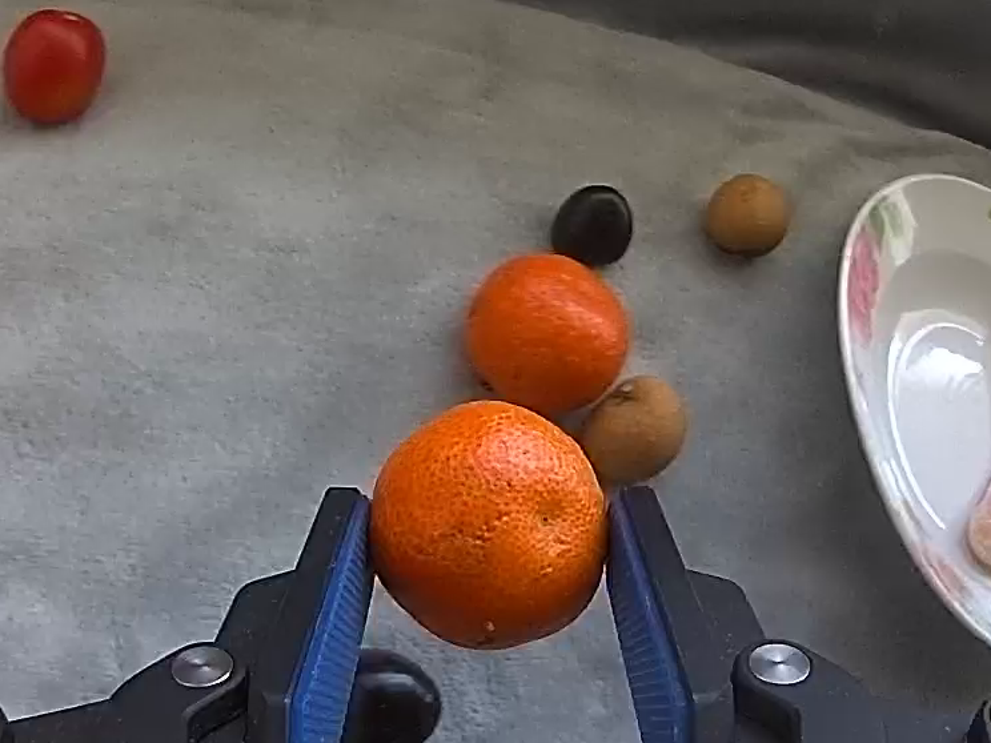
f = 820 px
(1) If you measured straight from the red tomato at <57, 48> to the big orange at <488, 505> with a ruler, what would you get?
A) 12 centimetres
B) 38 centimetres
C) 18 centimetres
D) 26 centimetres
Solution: C) 18 centimetres
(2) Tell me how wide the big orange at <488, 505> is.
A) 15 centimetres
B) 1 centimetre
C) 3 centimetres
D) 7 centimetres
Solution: C) 3 centimetres
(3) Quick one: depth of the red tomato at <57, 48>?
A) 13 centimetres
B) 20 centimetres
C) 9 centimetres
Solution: B) 20 centimetres
